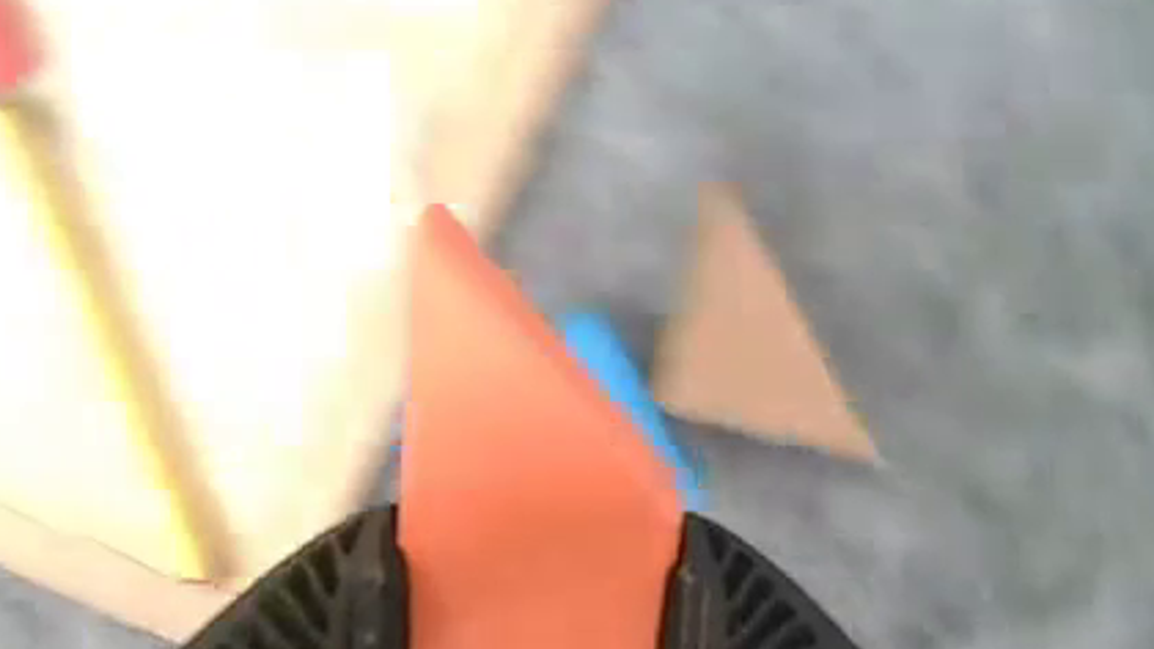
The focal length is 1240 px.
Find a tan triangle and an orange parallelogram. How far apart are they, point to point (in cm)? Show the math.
Tan triangle: pixel (756, 361), depth ≈ 18.3 cm
Orange parallelogram: pixel (534, 636), depth ≈ 12.3 cm
Difference across the image ≈ 4.0 cm
Depth difference = 18.3 - 12.3 = 6.0 cm
Distance = √(difference across the image² + depth difference²) = √(4.0² + 6.0²) = 7.2 cm
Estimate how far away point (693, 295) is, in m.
0.181
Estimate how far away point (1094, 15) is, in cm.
18.3
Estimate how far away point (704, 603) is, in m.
0.115
